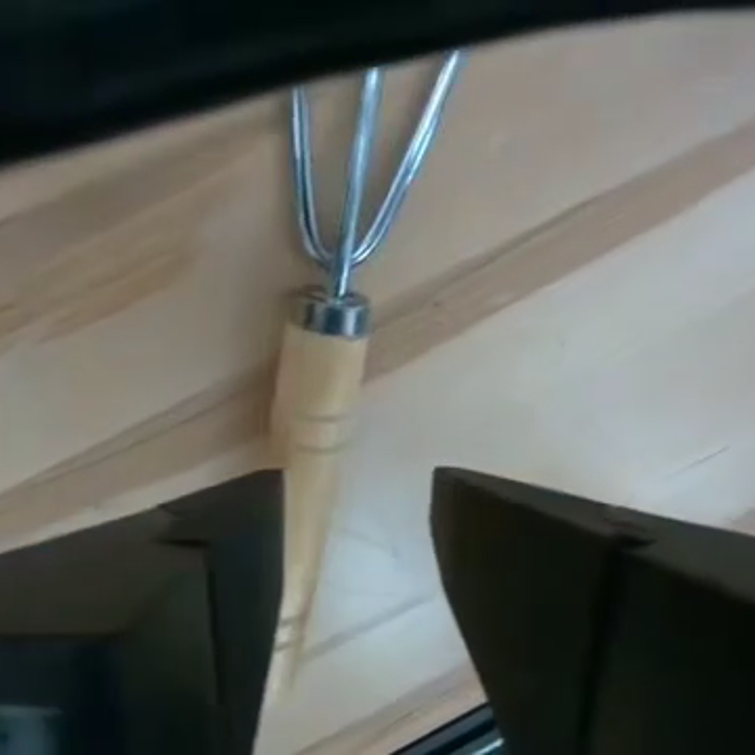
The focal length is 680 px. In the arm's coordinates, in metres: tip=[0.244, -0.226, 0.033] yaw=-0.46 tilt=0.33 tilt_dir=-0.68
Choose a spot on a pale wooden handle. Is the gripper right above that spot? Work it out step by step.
Pale wooden handle: at (321, 363)
Where the gripper would land: (285, 398)
Offset right in the picture ≈ 0.007 m
Offset up in the picture ≈ 0.008 m
Picture right, in the arm's axes = (cos(yaw), sin(yaw)) = (cos(-0.46), sin(-0.46)) = (0.896, -0.444)
Picture up, in the arm's axes = (-sin(yaw), cos(yaw)) = (0.444, 0.896)
Move = offset right · picture right + offset up · picture up = 0.007 · (0.896, -0.444) + 0.008 · (0.444, 0.896) = (0.010, 0.004) m
New position = tip + move = (0.244, -0.226) + (0.010, 0.004) = (0.254, -0.222) m
Length of the move = √(0.010² + 0.004²) = 0.011 m
Lined up (within 0.02 m)? 0.011 < 0.02, so yes
